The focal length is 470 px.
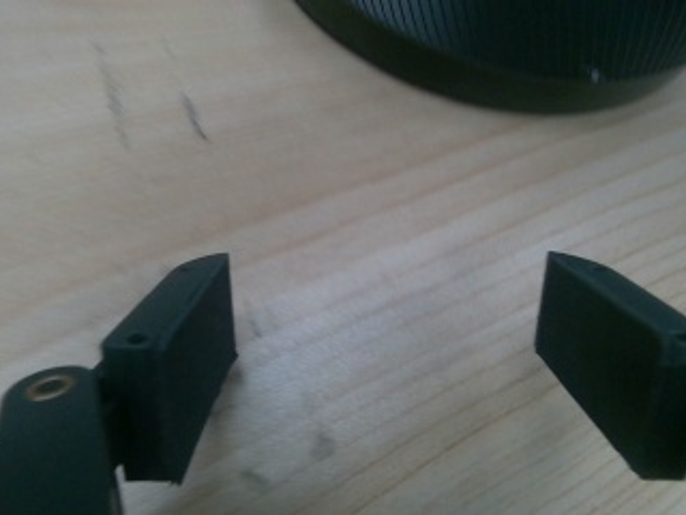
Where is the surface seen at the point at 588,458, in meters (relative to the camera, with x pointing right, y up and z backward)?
(0.064, -0.052, -0.121)

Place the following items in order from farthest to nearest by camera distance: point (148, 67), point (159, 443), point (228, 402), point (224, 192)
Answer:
1. point (148, 67)
2. point (224, 192)
3. point (228, 402)
4. point (159, 443)

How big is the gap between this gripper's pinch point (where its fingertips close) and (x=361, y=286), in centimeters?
2.3

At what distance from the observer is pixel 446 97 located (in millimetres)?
177

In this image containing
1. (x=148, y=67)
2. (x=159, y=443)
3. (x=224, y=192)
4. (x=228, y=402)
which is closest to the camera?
(x=159, y=443)

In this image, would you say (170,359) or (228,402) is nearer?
(170,359)

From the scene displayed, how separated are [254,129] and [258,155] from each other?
1.1 cm

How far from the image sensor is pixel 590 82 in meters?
0.165

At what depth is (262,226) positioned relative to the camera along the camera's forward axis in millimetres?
141

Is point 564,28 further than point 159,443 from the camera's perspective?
Yes

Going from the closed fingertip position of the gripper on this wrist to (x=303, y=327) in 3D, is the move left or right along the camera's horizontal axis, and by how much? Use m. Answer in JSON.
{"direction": "left", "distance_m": 0.020}

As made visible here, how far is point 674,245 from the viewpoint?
0.518 feet

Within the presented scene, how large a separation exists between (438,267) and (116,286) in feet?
0.303

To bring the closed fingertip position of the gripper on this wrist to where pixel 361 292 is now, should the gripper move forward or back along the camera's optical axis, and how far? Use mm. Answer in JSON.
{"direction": "forward", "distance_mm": 22}

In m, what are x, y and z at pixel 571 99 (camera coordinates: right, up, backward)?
(0.084, 0.058, -0.172)

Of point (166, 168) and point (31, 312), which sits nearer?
point (31, 312)

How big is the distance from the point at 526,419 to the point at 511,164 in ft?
0.288

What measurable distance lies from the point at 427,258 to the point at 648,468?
8.1 cm

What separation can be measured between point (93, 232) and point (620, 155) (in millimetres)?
184

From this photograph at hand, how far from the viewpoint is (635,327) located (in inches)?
2.87

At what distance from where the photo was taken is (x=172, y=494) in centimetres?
10.4

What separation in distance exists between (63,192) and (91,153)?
0.016m

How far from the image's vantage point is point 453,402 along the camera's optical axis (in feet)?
0.405

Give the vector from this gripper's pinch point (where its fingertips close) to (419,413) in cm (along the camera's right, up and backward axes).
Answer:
(1.1, -3.3, -0.7)

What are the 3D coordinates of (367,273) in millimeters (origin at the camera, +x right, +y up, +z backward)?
(7, -5, -138)

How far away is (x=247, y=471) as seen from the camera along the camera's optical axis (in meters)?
0.110

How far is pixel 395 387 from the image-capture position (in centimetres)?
12.3
